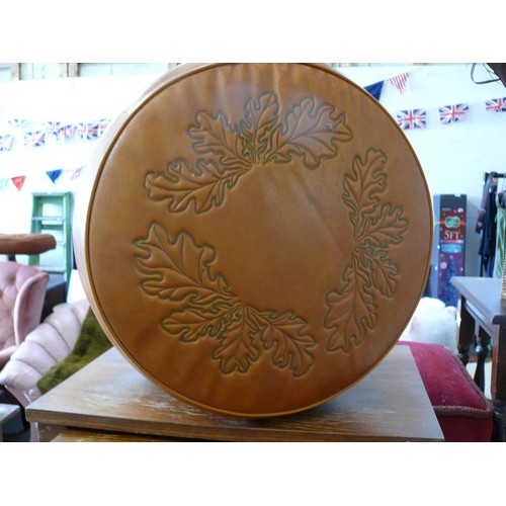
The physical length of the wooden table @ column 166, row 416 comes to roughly 543 millimetres.
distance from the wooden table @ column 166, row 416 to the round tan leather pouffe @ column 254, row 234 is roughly 278 millimetres
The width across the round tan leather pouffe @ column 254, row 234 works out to 432 millimetres.
